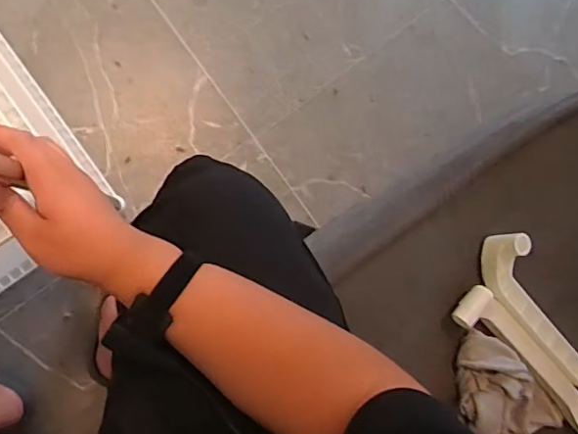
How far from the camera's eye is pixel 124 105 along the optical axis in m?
0.955

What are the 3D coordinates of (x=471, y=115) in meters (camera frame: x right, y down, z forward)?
(0.364, -0.202, 1.137)

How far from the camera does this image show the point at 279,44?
1026 millimetres

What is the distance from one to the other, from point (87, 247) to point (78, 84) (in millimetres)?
587

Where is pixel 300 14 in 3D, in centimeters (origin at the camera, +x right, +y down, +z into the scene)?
(2.0, -37.3, 103.9)

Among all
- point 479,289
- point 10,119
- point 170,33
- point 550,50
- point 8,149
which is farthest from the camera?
point 550,50

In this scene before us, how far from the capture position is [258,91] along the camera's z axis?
1.017 metres

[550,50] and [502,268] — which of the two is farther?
[550,50]

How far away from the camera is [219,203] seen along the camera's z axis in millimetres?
585

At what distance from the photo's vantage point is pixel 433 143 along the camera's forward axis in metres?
1.094

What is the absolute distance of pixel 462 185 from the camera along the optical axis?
71.5cm

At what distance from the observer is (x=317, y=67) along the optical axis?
104.4 cm

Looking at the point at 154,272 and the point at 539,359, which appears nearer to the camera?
the point at 154,272

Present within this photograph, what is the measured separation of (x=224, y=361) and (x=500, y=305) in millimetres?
429

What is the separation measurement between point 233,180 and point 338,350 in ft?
0.755

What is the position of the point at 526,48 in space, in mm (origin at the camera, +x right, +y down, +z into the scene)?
(453, -320, 1100)

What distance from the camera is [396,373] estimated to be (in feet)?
1.428

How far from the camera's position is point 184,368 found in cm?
47.2

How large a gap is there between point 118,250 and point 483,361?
1.628ft

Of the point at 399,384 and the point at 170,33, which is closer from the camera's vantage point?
the point at 399,384

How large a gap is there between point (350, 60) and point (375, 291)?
1.702ft

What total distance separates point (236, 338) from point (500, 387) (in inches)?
16.68

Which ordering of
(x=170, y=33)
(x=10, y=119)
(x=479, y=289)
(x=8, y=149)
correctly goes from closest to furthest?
(x=8, y=149) < (x=10, y=119) < (x=479, y=289) < (x=170, y=33)
